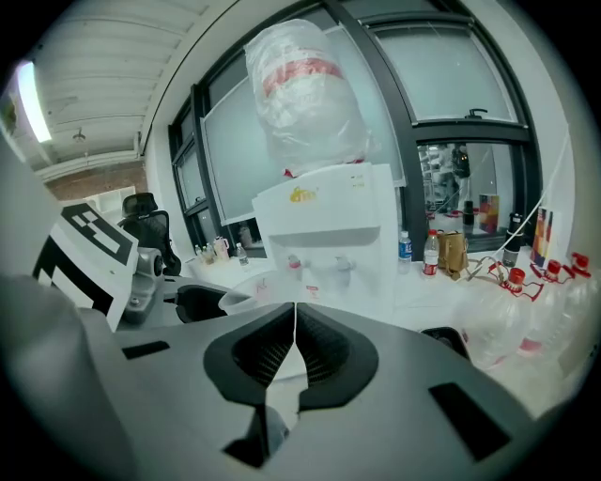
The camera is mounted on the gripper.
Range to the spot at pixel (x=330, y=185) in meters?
0.223 m

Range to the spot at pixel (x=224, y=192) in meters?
1.290 m

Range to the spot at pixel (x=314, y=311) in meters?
0.087 m

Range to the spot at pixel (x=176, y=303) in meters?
0.096 m

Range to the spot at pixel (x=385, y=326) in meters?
0.063 m

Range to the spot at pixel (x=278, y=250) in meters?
0.349 m

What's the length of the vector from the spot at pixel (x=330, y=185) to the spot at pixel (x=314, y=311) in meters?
0.196 m

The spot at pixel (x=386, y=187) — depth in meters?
0.186 m

